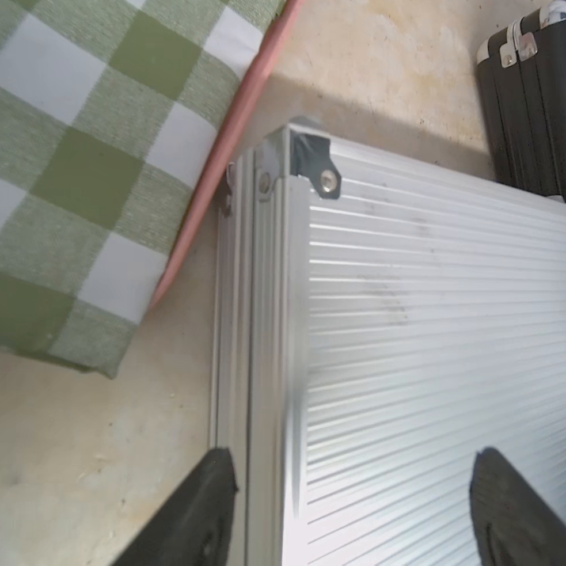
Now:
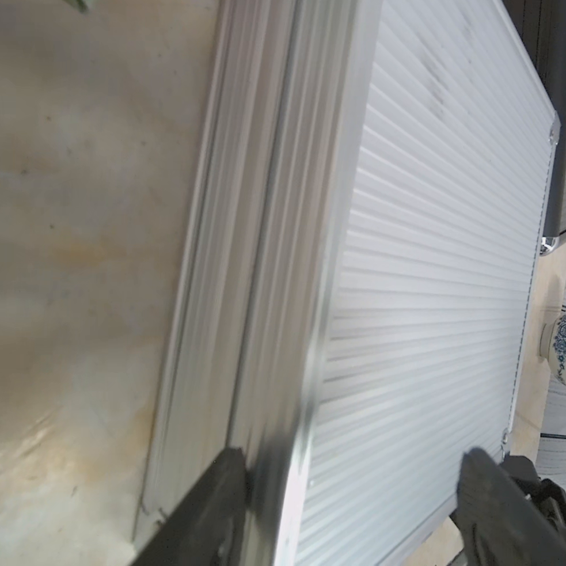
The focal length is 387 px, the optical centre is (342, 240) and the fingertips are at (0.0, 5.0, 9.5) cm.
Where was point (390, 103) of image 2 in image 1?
[336, 350]
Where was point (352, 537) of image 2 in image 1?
out of view
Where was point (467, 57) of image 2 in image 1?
[428, 249]
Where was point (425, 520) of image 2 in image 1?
out of view
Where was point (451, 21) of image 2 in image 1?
[398, 235]
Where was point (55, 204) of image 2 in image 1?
[123, 483]
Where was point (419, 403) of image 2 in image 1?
out of view
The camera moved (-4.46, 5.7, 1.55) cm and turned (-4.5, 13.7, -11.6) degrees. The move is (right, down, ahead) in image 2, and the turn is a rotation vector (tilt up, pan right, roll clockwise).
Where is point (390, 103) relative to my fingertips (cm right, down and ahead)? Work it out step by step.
Match in image 1: (336, 350)
Lens distortion: small
With the camera's turn undone = (336, 350) rotated by (4.5, -13.7, 11.6) degrees = (223, 309)
Shift in y = 309 - 103 = 206 px
Pixels from centre = 309 - 240 = 69 px
Depth = (focal length * move down - pixels from centre * move ahead) / shift = (387 * 5.7 - 69 * 1.55) / 206 = (2205.9 - 106.95) / 206 = 2098.95 / 206 = 10.2 cm
Right of the camera ~ 1.3 cm
Down from the camera ~ -3.4 cm
From the fingertips = (right, down, depth) - fingertips = (1.3, -3.4, 10.2) - (0.0, 5.0, 9.5) = (1.3, -8.4, 0.7) cm
If I closed now, would that point be between the fingertips? no
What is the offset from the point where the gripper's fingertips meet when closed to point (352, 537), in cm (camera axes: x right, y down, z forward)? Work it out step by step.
Match in image 1: out of view, so can't triangulate
Depth by eye ~ 11.9 cm
Right of the camera ~ 0.3 cm
Down from the camera ~ 8.5 cm
From the fingertips = (right, down, depth) - fingertips = (0.3, 8.5, 11.9) - (0.0, 5.0, 9.5) = (0.3, 3.5, 2.4) cm
If I closed now, would that point be between the fingertips? no
